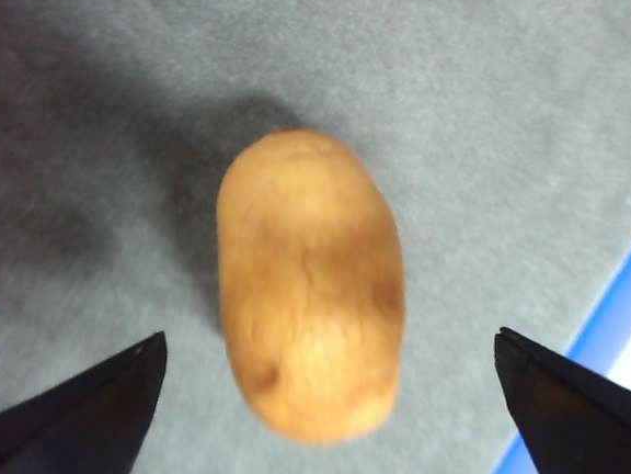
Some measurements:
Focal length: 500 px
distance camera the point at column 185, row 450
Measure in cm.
around 18.4 centimeters
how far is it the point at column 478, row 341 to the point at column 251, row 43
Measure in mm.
around 145 millimeters
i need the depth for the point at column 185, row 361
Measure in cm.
around 18.1 centimeters
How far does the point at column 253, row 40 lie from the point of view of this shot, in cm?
around 17.4 centimeters
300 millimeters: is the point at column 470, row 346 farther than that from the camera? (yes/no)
no
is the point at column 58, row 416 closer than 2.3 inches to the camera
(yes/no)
no
